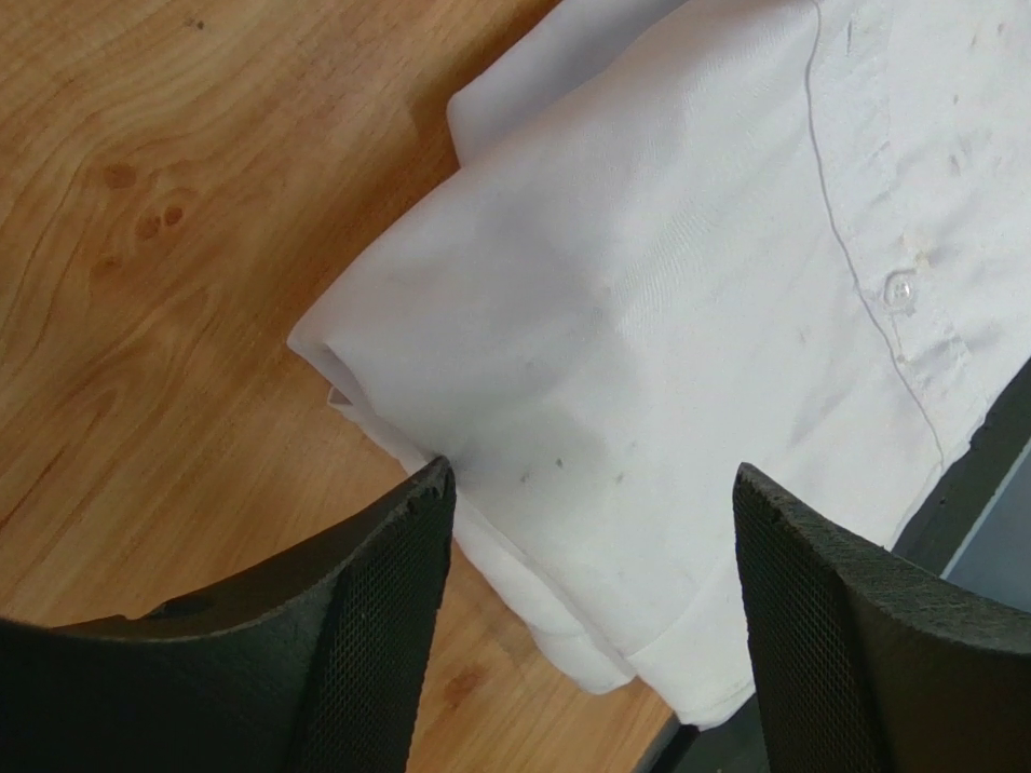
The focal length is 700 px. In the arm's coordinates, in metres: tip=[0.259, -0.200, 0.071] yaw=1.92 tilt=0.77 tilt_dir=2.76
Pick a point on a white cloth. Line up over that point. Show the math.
White cloth: at (760, 240)
Spot straight below the gripper: (548, 449)
Gap right in the picture ≈ 0.068 m
Gap up in the picture ≈ 0.043 m
Picture right, in the arm's axes = (cos(yaw), sin(yaw)) = (cos(1.92), sin(1.92)) = (-0.342, 0.940)
Picture up, in the arm's axes = (-sin(yaw), cos(yaw)) = (-0.940, -0.342)
Move = gap right * picture right + gap up * picture up = 0.068 * (-0.342, 0.940) + 0.043 * (-0.940, -0.342) = (-0.064, 0.049) m
Target = tip + move = (0.259, -0.200) + (-0.064, 0.049) = (0.195, -0.151) m
Length of the move = sqrt((-0.064)^2 + 0.049^2) = 0.081 m
Lined up already (within 0.02 m)? 0.081 >= 0.02, so no
